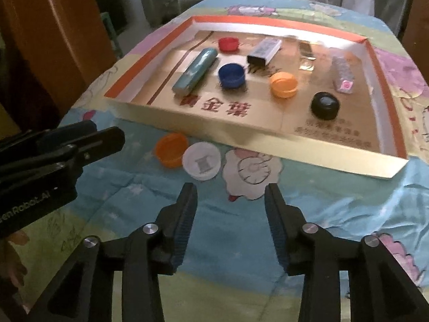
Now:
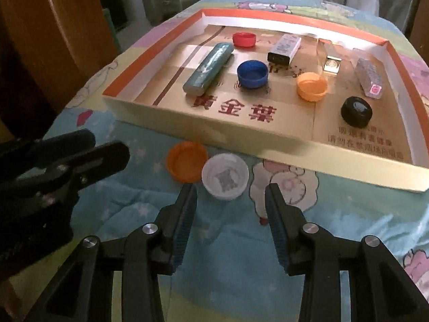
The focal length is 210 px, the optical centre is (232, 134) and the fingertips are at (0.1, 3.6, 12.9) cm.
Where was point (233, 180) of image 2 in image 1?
[209, 164]
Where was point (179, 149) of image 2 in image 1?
[166, 140]
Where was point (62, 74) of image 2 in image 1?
[67, 78]
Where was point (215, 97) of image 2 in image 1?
[199, 96]
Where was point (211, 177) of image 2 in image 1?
[191, 162]
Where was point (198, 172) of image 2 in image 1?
[179, 158]
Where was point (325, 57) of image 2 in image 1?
[299, 57]
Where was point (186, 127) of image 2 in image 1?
[173, 122]
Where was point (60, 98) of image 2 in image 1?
[65, 100]
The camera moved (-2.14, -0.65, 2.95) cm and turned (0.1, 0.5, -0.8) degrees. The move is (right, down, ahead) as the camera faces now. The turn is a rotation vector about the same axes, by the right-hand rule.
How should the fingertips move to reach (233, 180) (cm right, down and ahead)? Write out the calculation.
In image 1: (209, 164)
Lens distortion: small
With the camera's turn undone = (209, 164) rotated by (-0.1, -0.5, 0.8) degrees = (207, 164)
Disparity in x = 207 - 233 = -26 px
Pixels from centre = 207 - 232 = -25 px
Depth = (focal length · move right - pixels from centre · move ahead) / disparity = (210 · (-2.14) - (-25) · 2.95) / (-26) = (-449.4 - (-73.75)) / (-26) = -375.65 / (-26) = 14.4 cm
Right of the camera = (x - centre x) · depth / focal length = (233 - 232) · 14.4 / 210 = 0.1 cm
Down from the camera = (y - centre y) · depth / focal length = (180 - 134) · 14.4 / 210 = 3.2 cm
From the fingertips = (right, down, depth) - fingertips = (0.1, 3.2, 14.4) - (0.1, 3.6, 12.9) = (0.0, -0.4, 1.5) cm
Is that point where the fingertips would close? no
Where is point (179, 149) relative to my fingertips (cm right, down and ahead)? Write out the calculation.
In image 1: (166, 140)
Lens distortion: too large to triangulate
Depth by eye ≈ 14.8 cm
Right of the camera = (x - centre x) · depth / focal length = (179 - 232) · 14.8 / 210 = -3.7 cm
Down from the camera = (y - centre y) · depth / focal length = (149 - 134) · 14.8 / 210 = 1.1 cm
From the fingertips = (right, down, depth) - fingertips = (-3.7, 1.1, 14.8) - (0.1, 3.6, 12.9) = (-3.8, -2.5, 1.9) cm
Is that point where the fingertips would close? no
